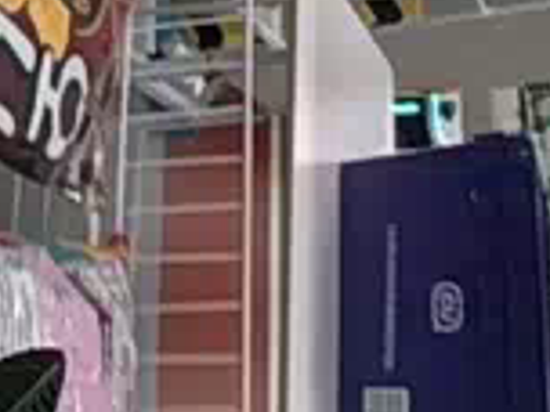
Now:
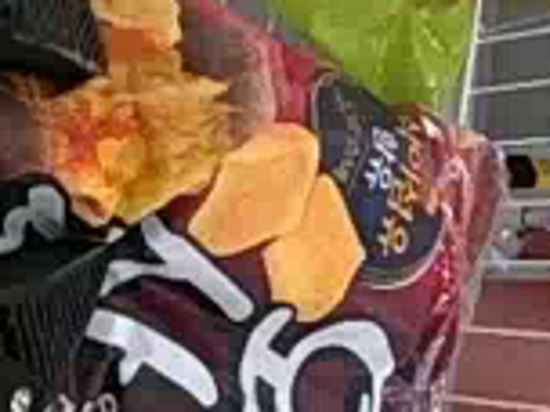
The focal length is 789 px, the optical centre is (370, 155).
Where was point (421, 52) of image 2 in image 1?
out of view
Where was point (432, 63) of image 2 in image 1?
out of view
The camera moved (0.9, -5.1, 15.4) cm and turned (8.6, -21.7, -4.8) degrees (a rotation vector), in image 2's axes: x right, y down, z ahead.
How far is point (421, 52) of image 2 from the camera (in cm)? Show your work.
Match in image 1: out of view, so can't triangulate
Estimated depth ≈ 30.9 cm
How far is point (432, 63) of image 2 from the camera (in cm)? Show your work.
Match in image 1: out of view, so can't triangulate
Estimated depth ≈ 31.4 cm
